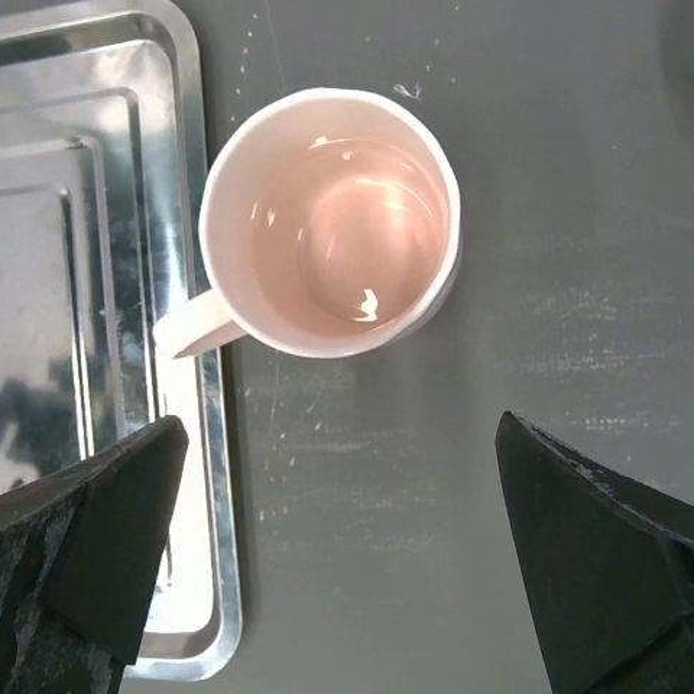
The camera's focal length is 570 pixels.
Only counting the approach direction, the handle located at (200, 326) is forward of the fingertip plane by 6 centimetres.
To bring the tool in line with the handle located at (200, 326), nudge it left.
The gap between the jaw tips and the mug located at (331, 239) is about 14 centimetres.
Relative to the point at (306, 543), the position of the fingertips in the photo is higher.
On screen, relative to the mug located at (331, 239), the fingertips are lower.
